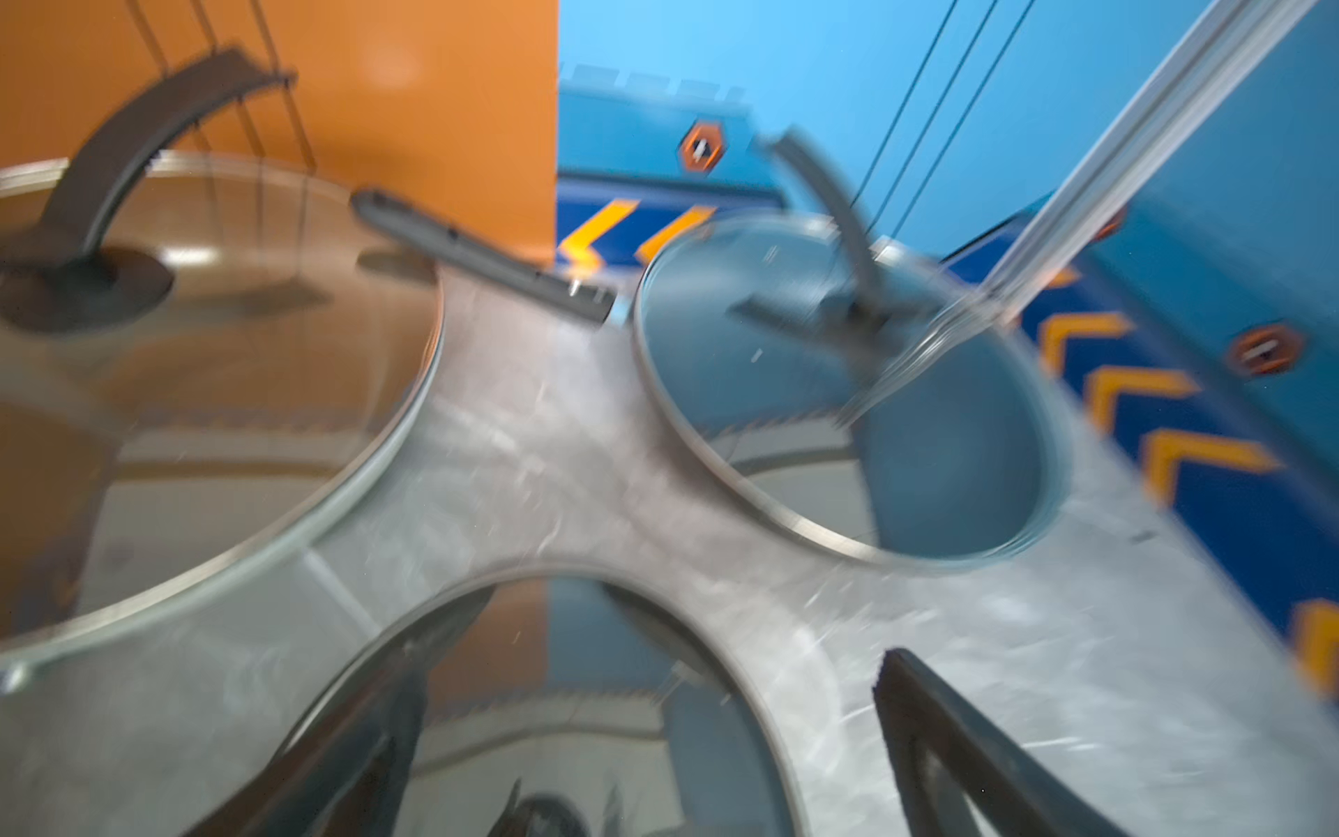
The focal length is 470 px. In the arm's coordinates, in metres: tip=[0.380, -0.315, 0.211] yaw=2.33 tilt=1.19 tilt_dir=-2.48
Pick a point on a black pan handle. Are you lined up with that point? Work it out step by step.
Black pan handle: pixel (388, 213)
Spot straight below the gripper: (570, 772)
Error right in the picture ~ -0.147 m
Error up in the picture ~ 0.246 m
Picture right, in the arm's axes = (cos(yaw), sin(yaw)) = (cos(2.33), sin(2.33)) = (-0.688, 0.725)
Picture up, in the arm's axes = (-sin(yaw), cos(yaw)) = (-0.725, -0.688)
Move = error right * picture right + error up * picture up = -0.147 * (-0.688, 0.725) + 0.246 * (-0.725, -0.688) = (-0.077, -0.276) m
New position = tip + move = (0.380, -0.315) + (-0.077, -0.276) = (0.303, -0.591) m
Distance to move = sqrt((-0.077)**2 + (-0.276)**2) = 0.287 m
Lined up (within 0.02 m)? 0.287 >= 0.02, so no
